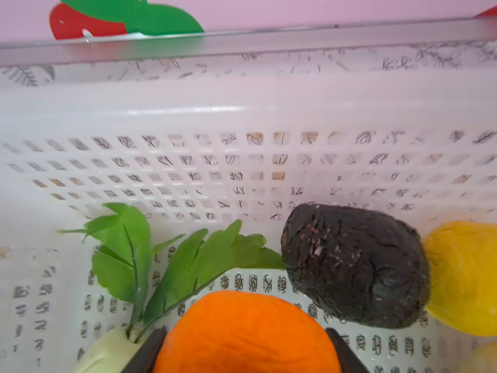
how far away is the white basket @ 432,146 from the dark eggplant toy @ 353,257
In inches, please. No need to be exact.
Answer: 2
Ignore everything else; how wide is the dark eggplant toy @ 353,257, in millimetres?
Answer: 65
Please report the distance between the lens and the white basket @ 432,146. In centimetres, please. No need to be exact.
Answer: 10
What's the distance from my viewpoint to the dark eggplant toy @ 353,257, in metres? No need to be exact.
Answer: 0.11
